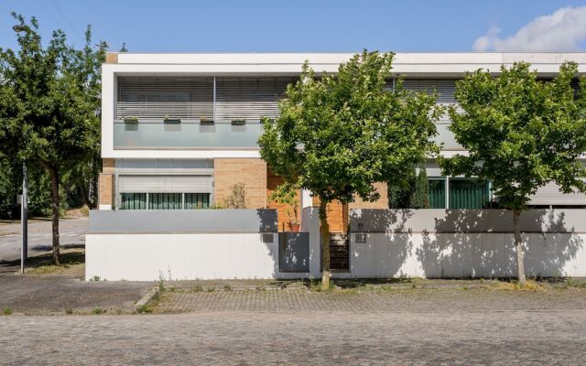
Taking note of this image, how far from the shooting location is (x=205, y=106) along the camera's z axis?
24.8 m

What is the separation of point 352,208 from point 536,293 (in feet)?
22.1

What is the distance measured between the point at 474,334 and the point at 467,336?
11.2 inches

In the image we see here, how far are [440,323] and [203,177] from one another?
40.8ft

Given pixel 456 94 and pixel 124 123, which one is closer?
pixel 456 94

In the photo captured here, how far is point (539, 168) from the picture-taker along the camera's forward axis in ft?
55.2

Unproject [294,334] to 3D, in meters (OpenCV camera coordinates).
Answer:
(0.02, 2.55, 11.48)

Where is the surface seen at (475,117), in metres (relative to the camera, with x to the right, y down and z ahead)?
(4.70, -1.68, 17.56)

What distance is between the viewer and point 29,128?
67.4ft

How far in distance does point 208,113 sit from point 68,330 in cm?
1389

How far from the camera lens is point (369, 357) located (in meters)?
9.38

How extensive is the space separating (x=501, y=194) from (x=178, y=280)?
31.0ft

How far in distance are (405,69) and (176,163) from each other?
8.61 meters

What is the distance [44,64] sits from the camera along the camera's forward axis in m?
21.7

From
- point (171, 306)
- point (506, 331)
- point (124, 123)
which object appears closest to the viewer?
point (506, 331)

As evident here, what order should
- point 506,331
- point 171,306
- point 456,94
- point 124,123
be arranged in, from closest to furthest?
point 506,331
point 171,306
point 456,94
point 124,123

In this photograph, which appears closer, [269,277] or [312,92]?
[312,92]

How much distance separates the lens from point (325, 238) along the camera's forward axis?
58.4 feet

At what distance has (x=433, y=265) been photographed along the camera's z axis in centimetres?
2044

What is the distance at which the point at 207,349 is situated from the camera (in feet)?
32.7

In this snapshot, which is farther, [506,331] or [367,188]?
[367,188]

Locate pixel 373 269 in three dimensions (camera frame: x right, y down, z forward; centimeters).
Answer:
(238, 257, 2023)

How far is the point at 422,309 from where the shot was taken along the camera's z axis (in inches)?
591
